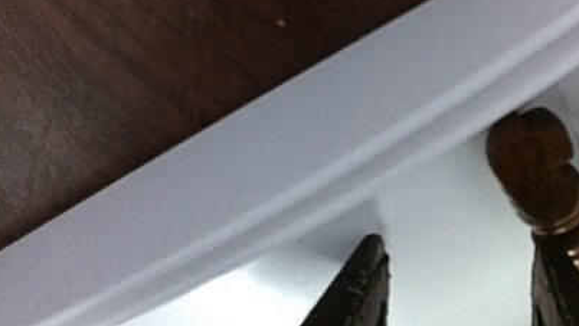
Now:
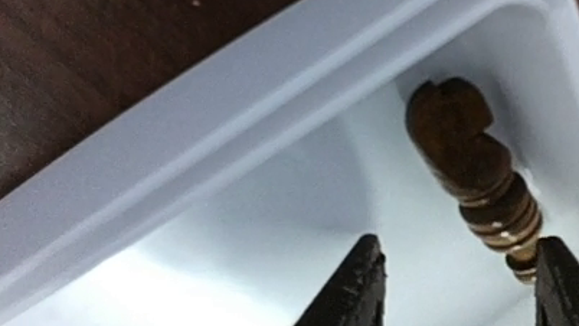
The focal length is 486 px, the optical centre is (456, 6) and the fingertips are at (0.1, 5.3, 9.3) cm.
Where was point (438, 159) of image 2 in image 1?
[515, 188]
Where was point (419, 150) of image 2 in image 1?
[497, 178]
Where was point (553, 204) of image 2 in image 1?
out of view
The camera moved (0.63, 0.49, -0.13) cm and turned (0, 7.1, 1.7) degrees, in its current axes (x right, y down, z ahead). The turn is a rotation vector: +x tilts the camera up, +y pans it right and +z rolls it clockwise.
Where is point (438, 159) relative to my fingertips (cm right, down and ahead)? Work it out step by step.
In image 1: (515, 188)
Lens distortion: too large to triangulate
Estimated depth ≈ 9.2 cm
Right of the camera = (x - centre x) × depth / focal length = (438 - 456) × 9.2 / 486 = -0.3 cm
Down from the camera = (y - centre y) × depth / focal length = (159 - 6) × 9.2 / 486 = 2.9 cm
Offset = (right, down, depth) - fingertips = (-0.3, 2.9, 9.2) - (0.1, 5.3, 9.3) = (-0.4, -2.4, -0.1) cm
Between the fingers? no
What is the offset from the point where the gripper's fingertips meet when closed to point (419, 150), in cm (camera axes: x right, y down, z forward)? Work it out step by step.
In image 1: (497, 178)
Lens distortion: too large to triangulate
Estimated depth ≈ 9.3 cm
Right of the camera = (x - centre x) × depth / focal length = (419 - 456) × 9.3 / 486 = -0.7 cm
Down from the camera = (y - centre y) × depth / focal length = (150 - 6) × 9.3 / 486 = 2.8 cm
Offset = (right, down, depth) - fingertips = (-0.7, 2.8, 9.3) - (0.1, 5.3, 9.3) = (-0.8, -2.5, 0.0) cm
Between the fingers? no
